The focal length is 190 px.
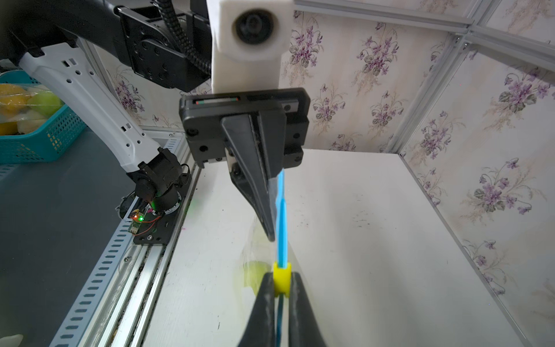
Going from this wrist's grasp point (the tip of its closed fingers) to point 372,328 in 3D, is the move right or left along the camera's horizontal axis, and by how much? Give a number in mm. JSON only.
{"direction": "right", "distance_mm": 179}

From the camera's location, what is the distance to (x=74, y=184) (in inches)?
19.95

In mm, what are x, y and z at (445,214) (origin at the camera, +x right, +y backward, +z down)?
(514, -601, 121)

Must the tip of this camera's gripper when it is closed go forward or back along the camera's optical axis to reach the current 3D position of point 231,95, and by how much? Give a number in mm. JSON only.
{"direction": "forward", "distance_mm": 55}

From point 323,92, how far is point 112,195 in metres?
0.664

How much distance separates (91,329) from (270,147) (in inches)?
17.40

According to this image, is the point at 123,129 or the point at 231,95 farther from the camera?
the point at 123,129

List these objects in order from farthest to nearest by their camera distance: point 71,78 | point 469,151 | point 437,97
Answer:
1. point 437,97
2. point 469,151
3. point 71,78

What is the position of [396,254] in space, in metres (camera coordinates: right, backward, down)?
(0.292, -0.484, 0.189)

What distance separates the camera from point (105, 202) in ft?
1.584

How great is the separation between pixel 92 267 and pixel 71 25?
1.292 ft

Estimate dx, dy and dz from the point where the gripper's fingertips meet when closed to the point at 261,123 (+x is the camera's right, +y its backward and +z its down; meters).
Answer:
(-0.013, -0.044, -0.083)

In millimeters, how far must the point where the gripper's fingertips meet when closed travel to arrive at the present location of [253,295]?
345

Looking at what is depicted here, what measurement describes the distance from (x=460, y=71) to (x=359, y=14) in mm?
352

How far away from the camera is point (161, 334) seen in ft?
1.089

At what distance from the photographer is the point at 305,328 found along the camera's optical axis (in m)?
0.062

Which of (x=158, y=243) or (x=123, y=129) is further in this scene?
(x=158, y=243)

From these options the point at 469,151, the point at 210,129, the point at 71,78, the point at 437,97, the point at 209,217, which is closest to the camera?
the point at 210,129

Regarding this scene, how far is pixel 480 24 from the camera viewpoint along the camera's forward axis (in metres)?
0.511

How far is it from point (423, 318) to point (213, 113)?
0.529m

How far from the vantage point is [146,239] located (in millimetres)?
422

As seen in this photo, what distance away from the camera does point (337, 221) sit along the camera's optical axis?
52.9cm

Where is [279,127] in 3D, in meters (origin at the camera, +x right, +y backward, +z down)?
(0.000, -0.141, -0.031)

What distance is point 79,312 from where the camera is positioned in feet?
1.100

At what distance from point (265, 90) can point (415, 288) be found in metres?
0.516

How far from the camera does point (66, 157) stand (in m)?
0.565

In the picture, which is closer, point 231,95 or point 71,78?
point 231,95
